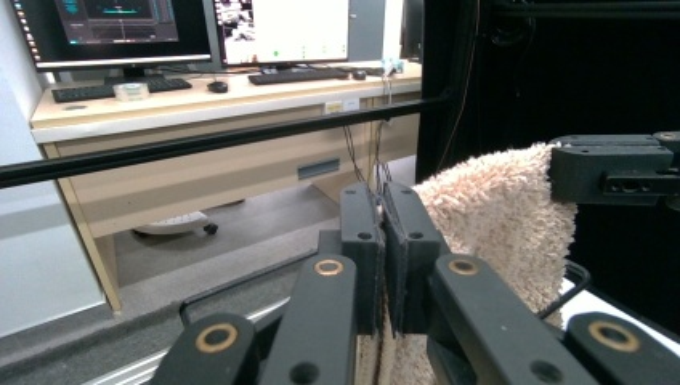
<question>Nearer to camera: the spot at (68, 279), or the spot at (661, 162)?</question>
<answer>spot at (661, 162)</answer>
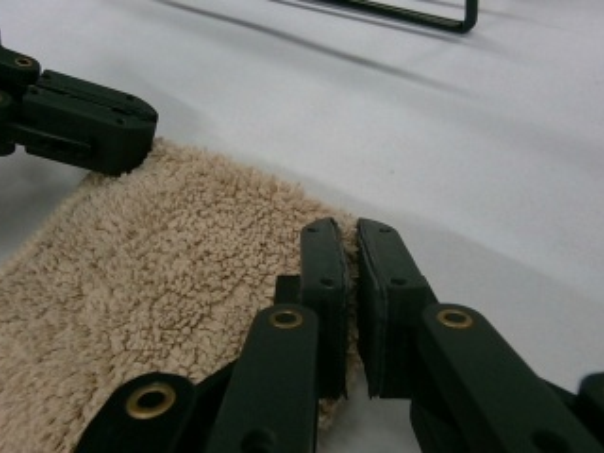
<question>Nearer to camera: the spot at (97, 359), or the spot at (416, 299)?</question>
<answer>spot at (416, 299)</answer>
